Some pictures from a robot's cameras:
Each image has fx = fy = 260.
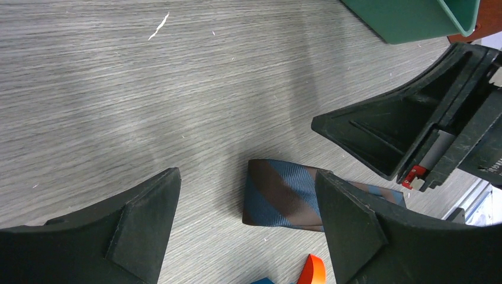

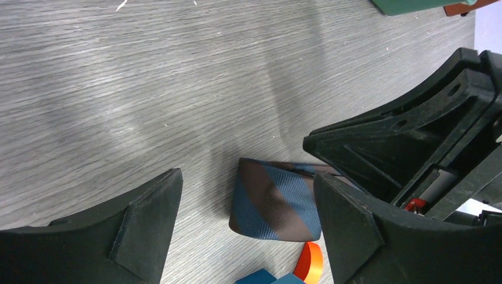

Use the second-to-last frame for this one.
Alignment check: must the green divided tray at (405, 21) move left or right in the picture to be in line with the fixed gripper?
Left.
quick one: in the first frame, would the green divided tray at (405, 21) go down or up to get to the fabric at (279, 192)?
Down.
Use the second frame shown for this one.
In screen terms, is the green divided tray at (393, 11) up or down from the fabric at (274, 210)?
Up.
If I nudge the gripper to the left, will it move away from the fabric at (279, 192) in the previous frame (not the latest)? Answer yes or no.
Yes.
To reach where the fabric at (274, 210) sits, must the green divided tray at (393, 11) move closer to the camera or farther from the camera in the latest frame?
Closer.
